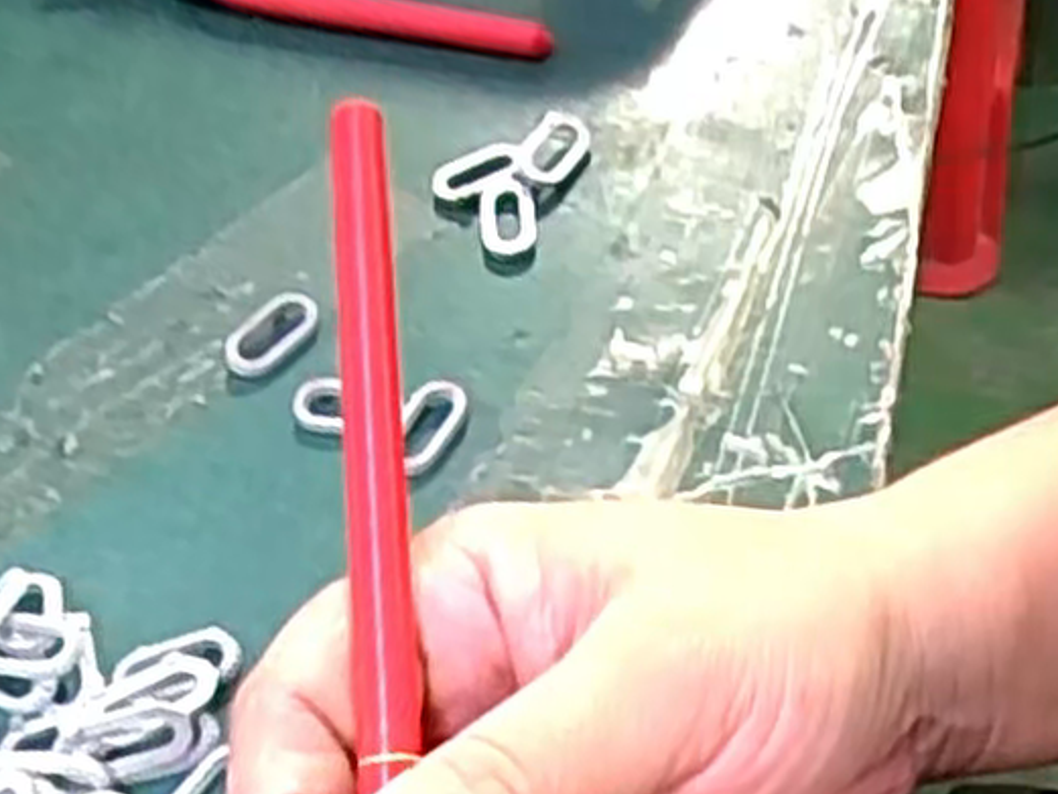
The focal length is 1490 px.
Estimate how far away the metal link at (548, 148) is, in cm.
37.4
